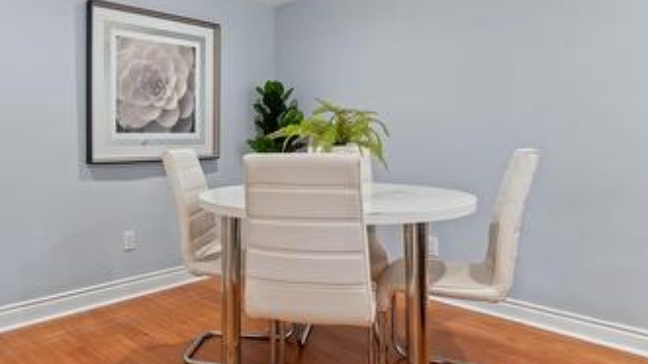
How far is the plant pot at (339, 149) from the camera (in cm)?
203.5
